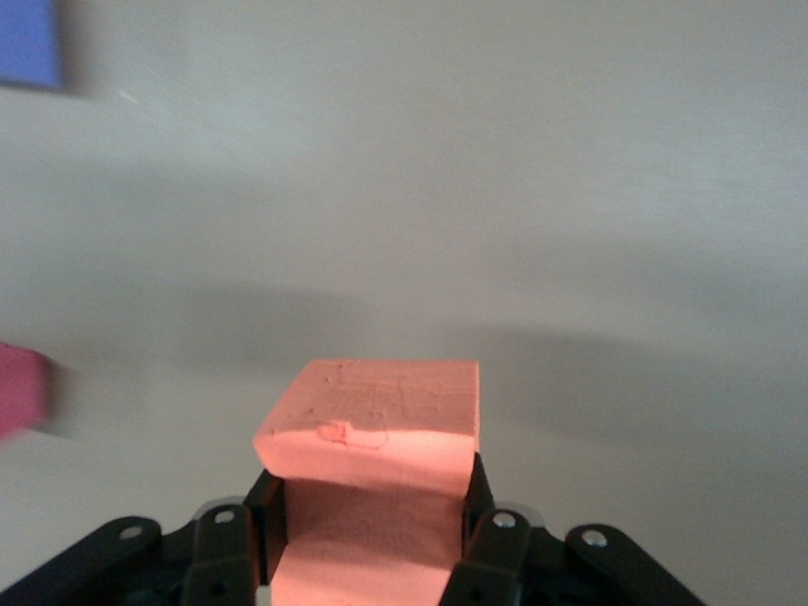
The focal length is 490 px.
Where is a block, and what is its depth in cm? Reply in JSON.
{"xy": [371, 441], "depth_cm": 13.3}
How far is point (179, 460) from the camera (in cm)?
38.0
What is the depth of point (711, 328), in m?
0.317
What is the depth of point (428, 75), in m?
0.297
